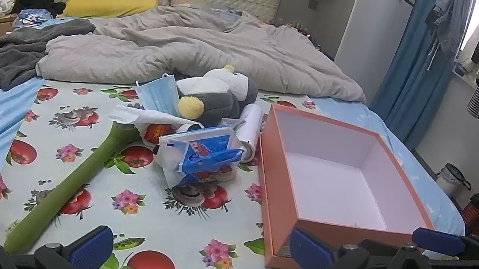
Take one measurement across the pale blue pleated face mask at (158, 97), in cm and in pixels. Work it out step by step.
Physical span ≈ 8.3 cm
Endpoints: (141, 102), (178, 93)
Span in the image = √((178 - 141)² + (102 - 93)²) = 38 px
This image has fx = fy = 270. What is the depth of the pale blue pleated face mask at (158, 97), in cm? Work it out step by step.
Distance from the camera = focal length × physical span / span in the image = 270 × 8.3 / 38 = 59.0 cm
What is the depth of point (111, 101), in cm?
68.9
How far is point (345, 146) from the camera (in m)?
0.628
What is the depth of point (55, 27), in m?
0.956
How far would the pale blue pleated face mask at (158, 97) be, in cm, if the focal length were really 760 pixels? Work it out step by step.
Distance from the camera = focal length × physical span / span in the image = 760 × 8.3 / 38 = 166.0 cm
